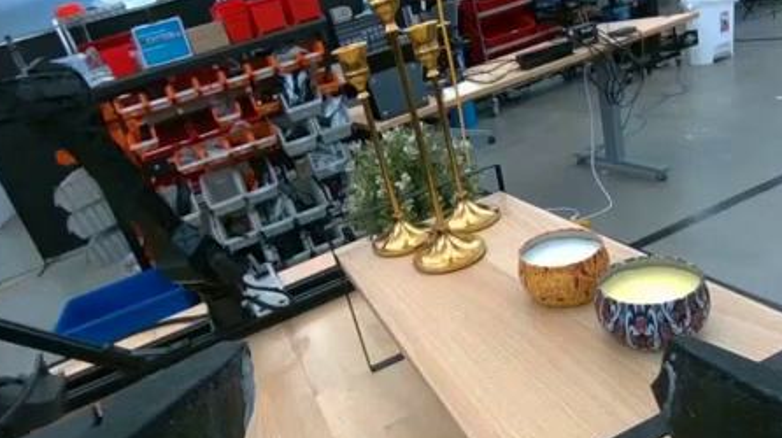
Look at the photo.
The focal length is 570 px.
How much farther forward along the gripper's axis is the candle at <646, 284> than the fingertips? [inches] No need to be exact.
8 inches

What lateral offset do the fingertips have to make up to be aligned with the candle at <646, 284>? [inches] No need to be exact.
right: 5 inches

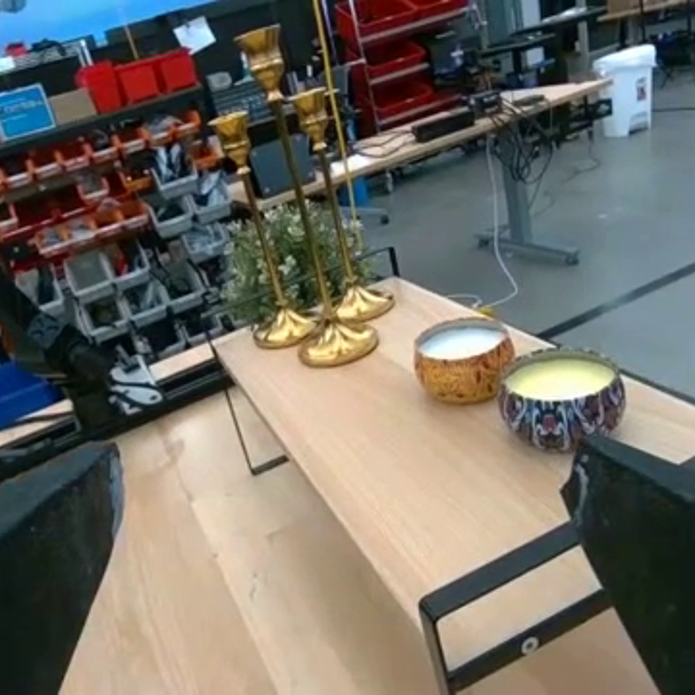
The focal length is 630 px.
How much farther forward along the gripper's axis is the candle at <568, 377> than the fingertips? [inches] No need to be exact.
8 inches

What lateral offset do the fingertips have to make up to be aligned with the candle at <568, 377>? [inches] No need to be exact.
right: 5 inches

